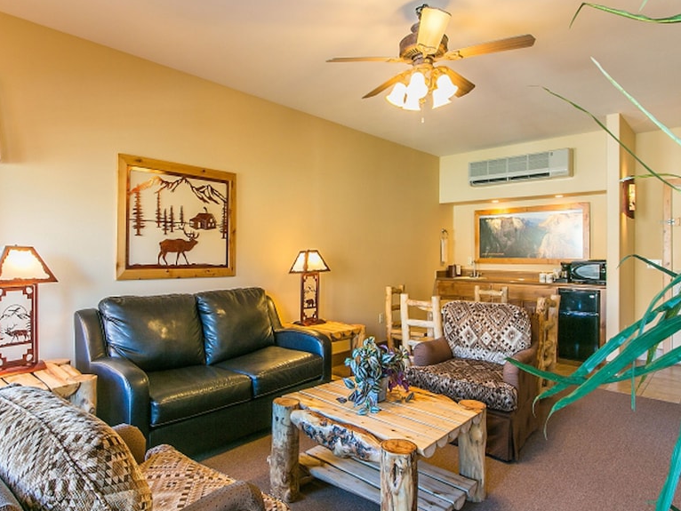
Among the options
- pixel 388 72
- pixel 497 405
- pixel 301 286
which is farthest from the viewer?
pixel 301 286

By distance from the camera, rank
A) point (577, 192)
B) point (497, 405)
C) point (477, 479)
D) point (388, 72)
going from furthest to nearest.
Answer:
point (577, 192), point (388, 72), point (497, 405), point (477, 479)

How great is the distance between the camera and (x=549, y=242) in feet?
20.5

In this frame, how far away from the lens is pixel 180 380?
2867mm

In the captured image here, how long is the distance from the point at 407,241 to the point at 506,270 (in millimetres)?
1512

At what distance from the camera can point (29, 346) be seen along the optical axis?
9.04 feet

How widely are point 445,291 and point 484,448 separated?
13.8 ft

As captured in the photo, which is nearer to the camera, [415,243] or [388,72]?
[388,72]

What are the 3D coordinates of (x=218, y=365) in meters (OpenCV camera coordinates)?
(-0.91, 0.82, 3.33)

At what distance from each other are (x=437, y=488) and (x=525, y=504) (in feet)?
1.68

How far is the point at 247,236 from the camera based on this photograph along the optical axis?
13.8 ft

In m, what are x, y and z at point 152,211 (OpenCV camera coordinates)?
(-1.48, -0.35, 3.50)

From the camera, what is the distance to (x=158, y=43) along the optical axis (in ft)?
10.4

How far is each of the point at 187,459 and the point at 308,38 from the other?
8.83 ft

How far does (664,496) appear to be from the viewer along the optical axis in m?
0.62

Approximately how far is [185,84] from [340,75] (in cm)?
129

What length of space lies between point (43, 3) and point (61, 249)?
153 cm

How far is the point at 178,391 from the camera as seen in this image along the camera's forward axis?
8.86 feet

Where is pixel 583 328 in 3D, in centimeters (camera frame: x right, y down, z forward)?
(277, 84, 555)

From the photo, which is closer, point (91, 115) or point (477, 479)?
point (477, 479)

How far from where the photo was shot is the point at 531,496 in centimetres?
258

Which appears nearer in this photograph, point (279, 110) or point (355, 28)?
point (355, 28)

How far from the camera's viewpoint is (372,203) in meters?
5.67
